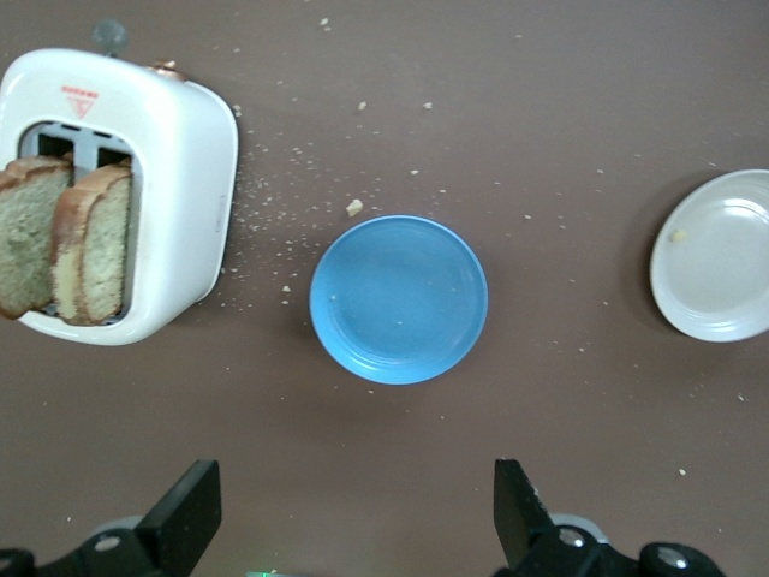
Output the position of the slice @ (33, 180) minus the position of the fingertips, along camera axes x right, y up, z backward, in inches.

(-9.1, 5.5, -5.9)

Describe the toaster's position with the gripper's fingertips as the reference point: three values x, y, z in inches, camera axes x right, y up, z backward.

(-7.6, 7.6, -6.4)

